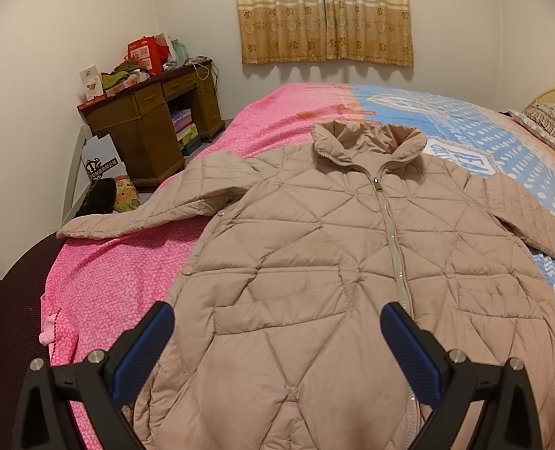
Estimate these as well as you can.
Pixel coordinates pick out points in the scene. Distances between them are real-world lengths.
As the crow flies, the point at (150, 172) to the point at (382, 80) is 6.4ft.
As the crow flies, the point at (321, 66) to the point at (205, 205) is 6.6ft.
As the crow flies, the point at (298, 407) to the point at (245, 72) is 7.7ft.
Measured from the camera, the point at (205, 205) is 1.1ft away.
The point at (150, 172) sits 4.8ft from the camera.
